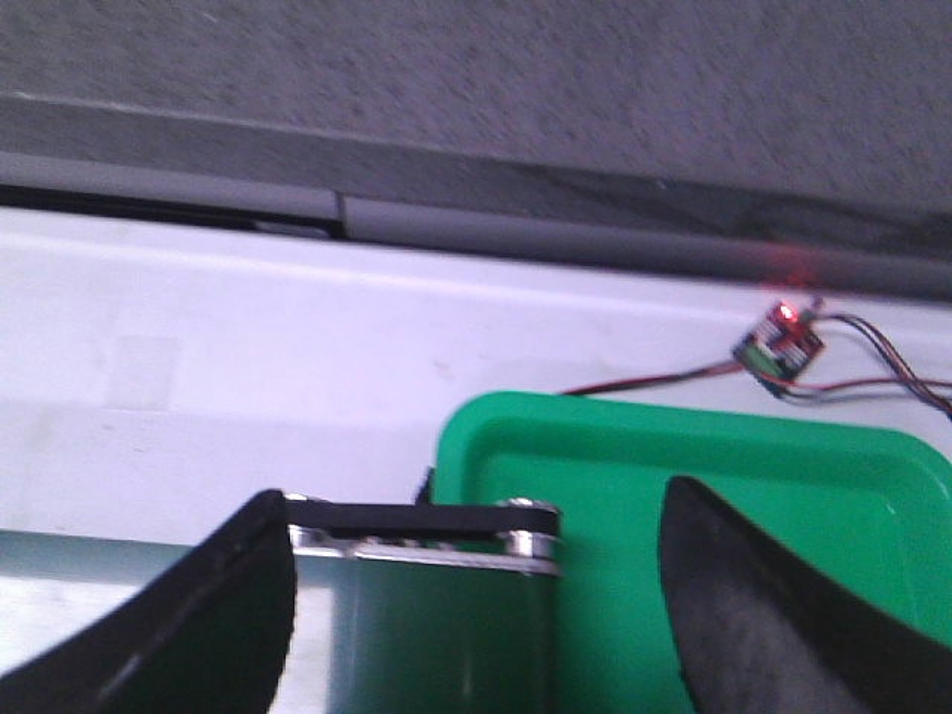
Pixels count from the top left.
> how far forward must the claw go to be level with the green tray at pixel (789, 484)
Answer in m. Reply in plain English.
About 0.228 m.
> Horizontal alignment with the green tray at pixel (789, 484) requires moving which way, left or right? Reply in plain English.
Right for the green tray at pixel (789, 484).
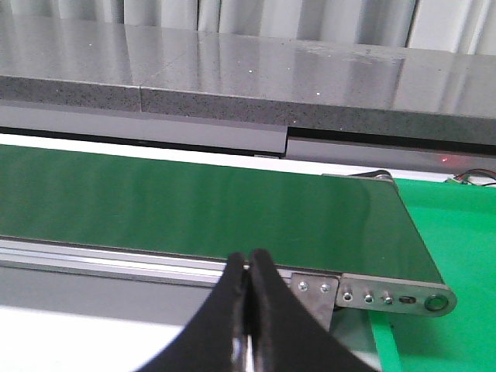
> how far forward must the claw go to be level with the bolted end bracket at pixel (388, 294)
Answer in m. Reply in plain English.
About 0.126 m.
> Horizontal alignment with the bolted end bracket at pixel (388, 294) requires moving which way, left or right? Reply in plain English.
Right for the bolted end bracket at pixel (388, 294).
